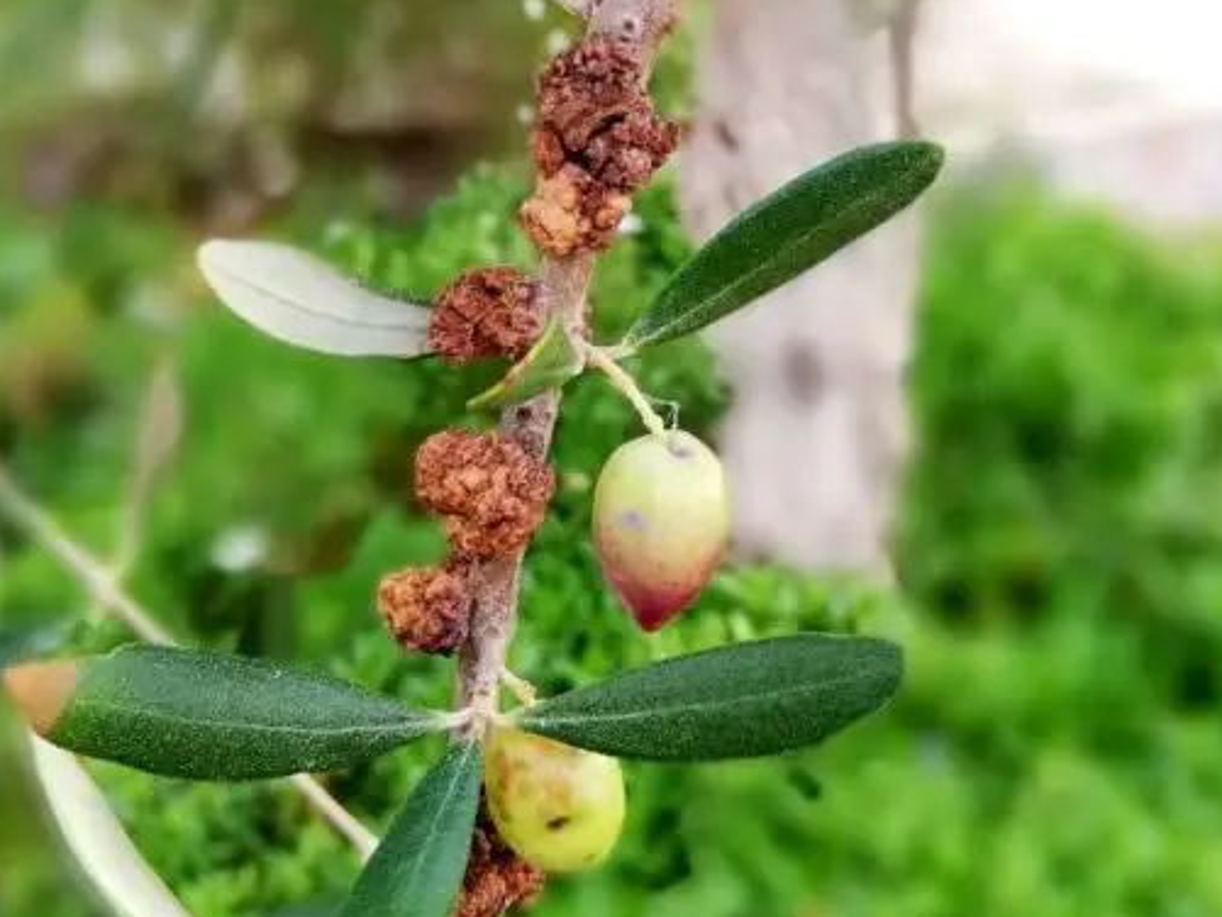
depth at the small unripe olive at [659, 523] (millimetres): 261
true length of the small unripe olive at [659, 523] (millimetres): 19
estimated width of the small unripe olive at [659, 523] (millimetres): 13
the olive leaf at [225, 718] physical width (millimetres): 12
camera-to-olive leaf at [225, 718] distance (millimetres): 258
